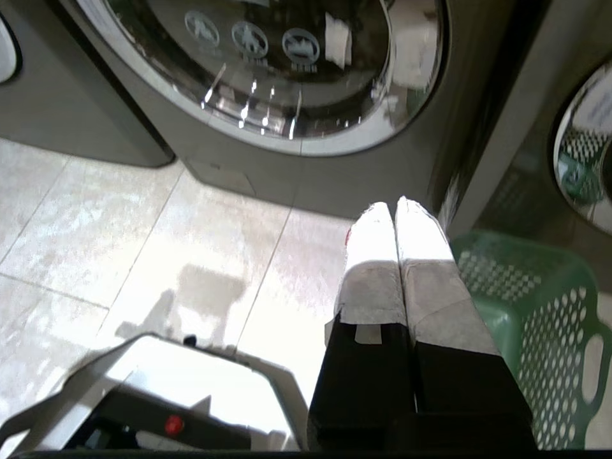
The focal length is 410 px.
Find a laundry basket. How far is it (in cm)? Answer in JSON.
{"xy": [528, 281], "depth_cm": 83.7}
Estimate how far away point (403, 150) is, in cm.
74.2
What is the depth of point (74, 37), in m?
0.74
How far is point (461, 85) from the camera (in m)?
0.58
